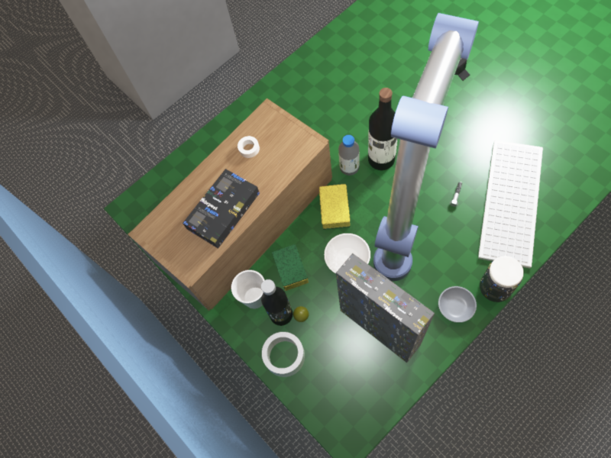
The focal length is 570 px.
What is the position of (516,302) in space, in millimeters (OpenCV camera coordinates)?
(753, 263, 2023)

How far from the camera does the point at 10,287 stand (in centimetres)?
222.4

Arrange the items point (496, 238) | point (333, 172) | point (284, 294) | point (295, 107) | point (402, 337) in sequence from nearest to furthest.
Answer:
point (402, 337) → point (284, 294) → point (496, 238) → point (333, 172) → point (295, 107)

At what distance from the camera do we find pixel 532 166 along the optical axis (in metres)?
1.540

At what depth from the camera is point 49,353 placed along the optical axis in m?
2.101

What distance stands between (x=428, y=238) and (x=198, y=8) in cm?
139.0

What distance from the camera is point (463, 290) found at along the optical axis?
1417mm

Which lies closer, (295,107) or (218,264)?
(218,264)

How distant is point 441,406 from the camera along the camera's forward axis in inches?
74.96

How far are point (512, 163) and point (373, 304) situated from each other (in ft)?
2.179

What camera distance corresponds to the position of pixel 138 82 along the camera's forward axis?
228.0 centimetres

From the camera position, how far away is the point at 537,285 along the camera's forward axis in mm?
2042

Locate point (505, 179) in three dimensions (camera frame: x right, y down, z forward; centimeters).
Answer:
(53.9, -13.5, 153.3)

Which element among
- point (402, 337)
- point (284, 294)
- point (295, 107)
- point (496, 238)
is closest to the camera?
point (402, 337)

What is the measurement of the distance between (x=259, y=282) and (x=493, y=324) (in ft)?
3.209

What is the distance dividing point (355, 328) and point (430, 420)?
0.674 m

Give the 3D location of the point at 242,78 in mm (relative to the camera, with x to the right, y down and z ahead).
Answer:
(-282, -675, 2540)

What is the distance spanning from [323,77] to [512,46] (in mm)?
582

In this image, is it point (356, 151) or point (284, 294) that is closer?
point (284, 294)

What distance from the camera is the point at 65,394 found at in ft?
6.674

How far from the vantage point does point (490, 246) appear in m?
1.459

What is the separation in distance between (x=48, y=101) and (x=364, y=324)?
1.963 m
